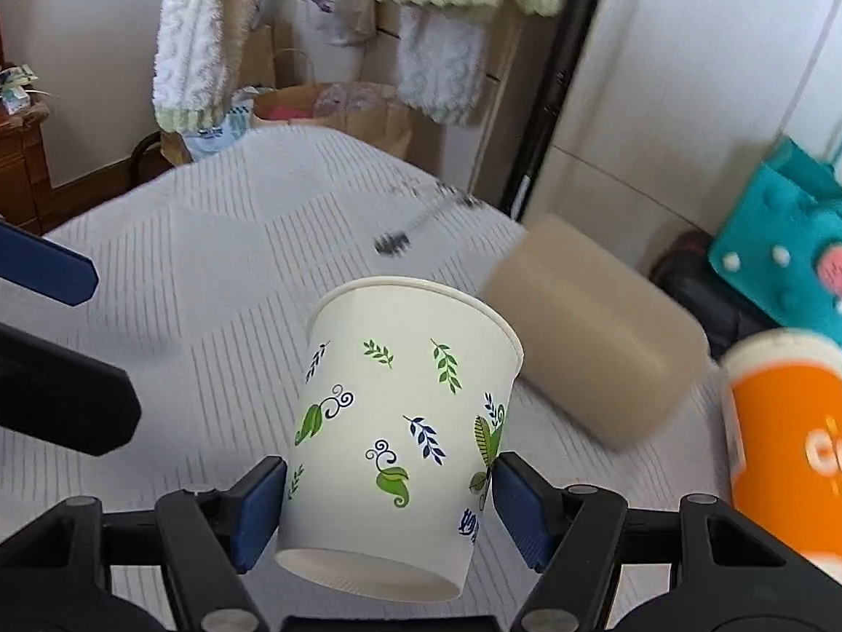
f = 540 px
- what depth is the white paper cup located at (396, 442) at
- about 12.4 cm
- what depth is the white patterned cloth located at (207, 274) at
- about 29.0 cm
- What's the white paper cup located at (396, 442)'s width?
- about 5.1 cm
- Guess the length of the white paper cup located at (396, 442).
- about 8.5 cm
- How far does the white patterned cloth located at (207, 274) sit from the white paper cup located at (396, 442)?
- about 20.5 cm
